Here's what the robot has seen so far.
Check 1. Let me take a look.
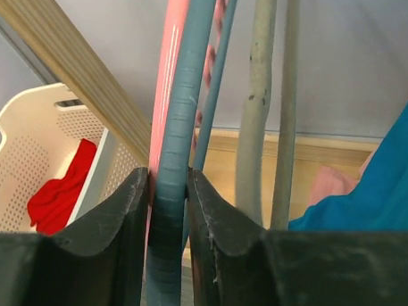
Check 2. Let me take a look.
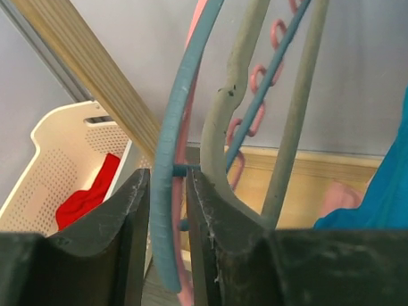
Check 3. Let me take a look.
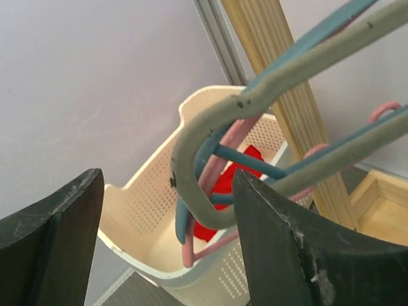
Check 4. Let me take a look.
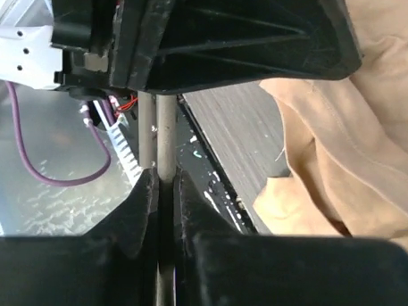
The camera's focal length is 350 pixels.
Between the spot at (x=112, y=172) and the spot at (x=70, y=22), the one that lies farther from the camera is the spot at (x=112, y=172).
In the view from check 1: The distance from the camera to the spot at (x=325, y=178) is twenty-three inches.
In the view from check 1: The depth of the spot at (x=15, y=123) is twenty-six inches.
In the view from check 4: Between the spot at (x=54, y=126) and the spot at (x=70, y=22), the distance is twenty-one inches.
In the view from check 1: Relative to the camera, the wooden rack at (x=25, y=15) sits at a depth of eleven inches.
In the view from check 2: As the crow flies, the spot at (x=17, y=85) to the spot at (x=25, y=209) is ten inches.
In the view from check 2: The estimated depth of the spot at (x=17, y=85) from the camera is twenty-seven inches.
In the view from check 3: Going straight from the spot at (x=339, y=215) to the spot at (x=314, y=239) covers nineteen inches.
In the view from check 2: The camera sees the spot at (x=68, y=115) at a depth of twenty-nine inches.
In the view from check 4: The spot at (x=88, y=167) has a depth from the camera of twenty-two inches.
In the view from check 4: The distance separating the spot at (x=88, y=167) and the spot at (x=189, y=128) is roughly eight inches.
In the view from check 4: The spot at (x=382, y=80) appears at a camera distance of twelve inches.
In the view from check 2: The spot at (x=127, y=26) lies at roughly twenty-four inches from the camera.
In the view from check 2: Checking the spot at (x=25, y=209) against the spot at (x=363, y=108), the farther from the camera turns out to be the spot at (x=25, y=209).
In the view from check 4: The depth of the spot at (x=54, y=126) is twenty-three inches.
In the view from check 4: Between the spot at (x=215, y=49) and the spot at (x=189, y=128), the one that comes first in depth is the spot at (x=215, y=49).
